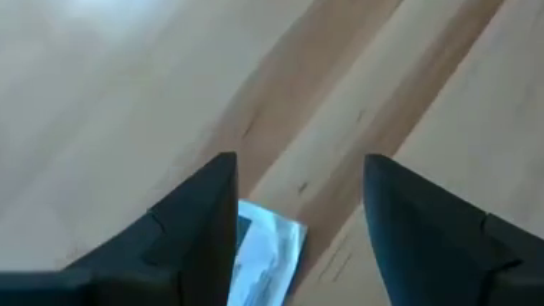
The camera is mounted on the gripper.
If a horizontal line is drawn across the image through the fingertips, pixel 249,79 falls above it.
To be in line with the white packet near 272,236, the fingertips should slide 7 mm left.
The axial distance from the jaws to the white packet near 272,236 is 79 mm.
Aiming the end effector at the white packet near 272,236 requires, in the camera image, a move down.
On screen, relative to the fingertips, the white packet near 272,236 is lower.
